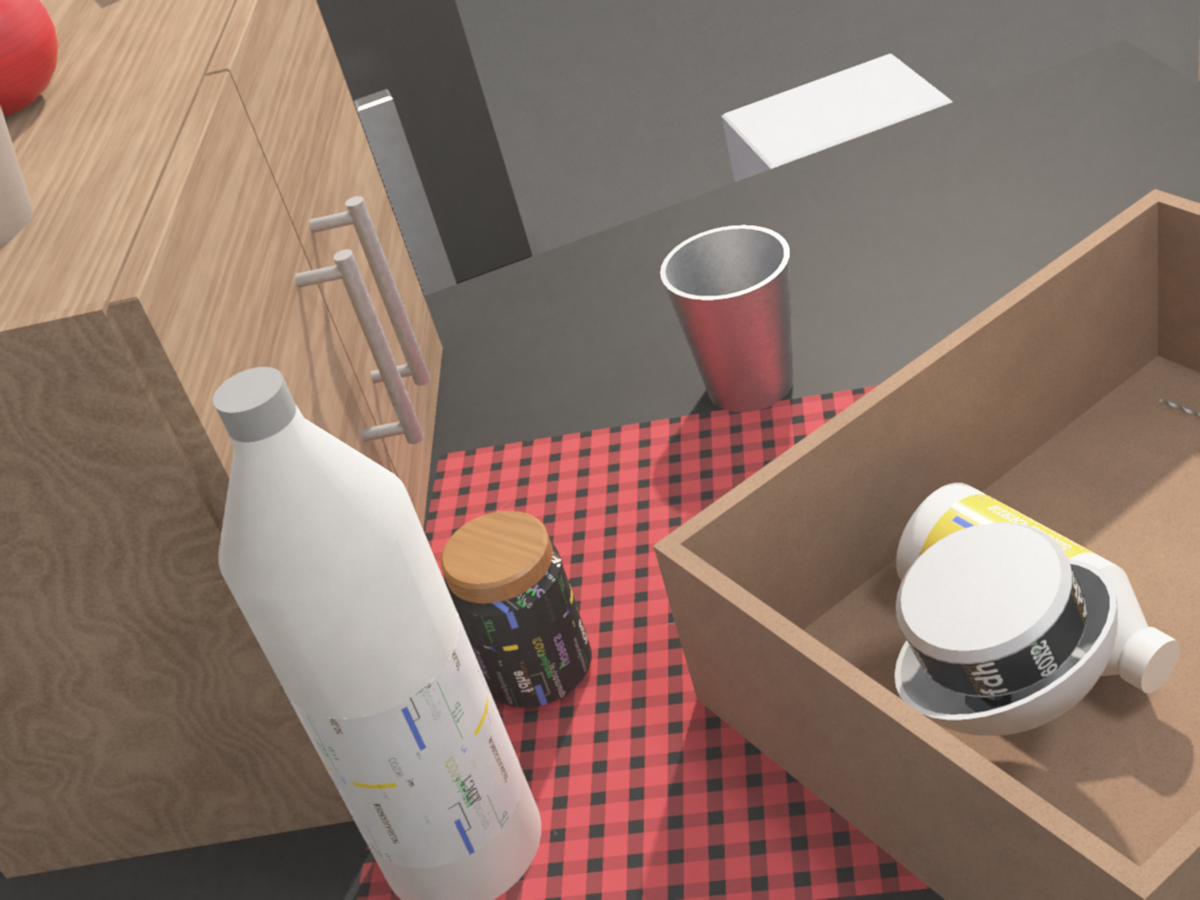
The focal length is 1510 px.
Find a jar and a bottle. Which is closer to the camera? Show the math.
Jar: at (516, 608), depth ≈ 81.6 cm
Bottle: at (370, 650), depth ≈ 65.8 cm
Comparison: 65.8 < 81.6
Closer: bottle
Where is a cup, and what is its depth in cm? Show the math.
Position in the image: (736, 324)
Endpoints: (724, 227), (729, 410)
Apparent span = √((729 − 724)² + (410 − 227)²) = 183 px
Real span ≈ 12.5 cm
Depth = focal length × real span ÷ apparent span = 1510 × 12.5 ÷ 183 = 103.1 cm
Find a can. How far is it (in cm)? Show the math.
Position in the image: (992, 609)
Endpoints: (912, 650), (1072, 570)
Apparent span = √((1072 − 912)² + (650 − 570)²) = 179 px
Real span ≈ 8.2 cm
Depth = focal length × real span ÷ apparent span = 1510 × 8.2 ÷ 179 = 69.2 cm
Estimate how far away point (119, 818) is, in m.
0.83
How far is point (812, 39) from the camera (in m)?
3.35
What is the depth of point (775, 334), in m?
1.00
